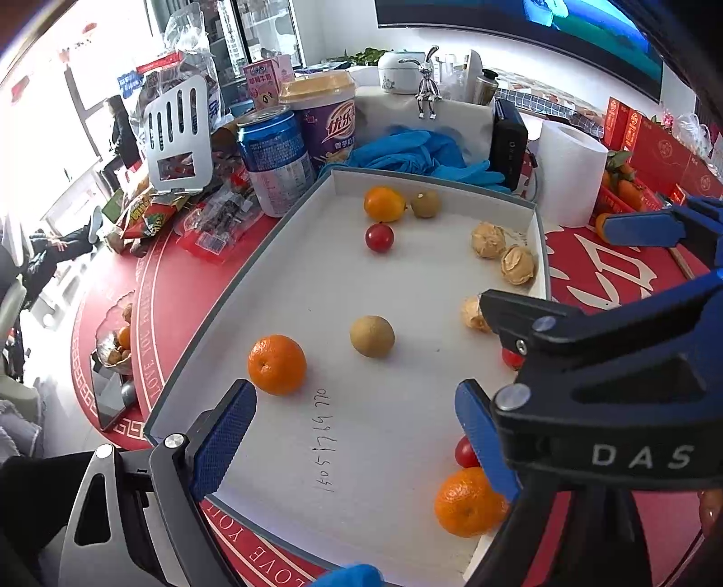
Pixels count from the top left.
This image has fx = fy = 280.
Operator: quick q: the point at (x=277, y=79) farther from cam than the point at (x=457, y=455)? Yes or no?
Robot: yes
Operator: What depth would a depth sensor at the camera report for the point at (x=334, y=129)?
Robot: 236 millimetres
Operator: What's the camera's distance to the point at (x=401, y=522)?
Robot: 114 millimetres
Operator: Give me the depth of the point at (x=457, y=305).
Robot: 188 millimetres
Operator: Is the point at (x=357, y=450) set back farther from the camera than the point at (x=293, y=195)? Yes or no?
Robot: no
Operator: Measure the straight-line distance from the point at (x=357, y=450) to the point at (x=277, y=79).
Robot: 345 millimetres
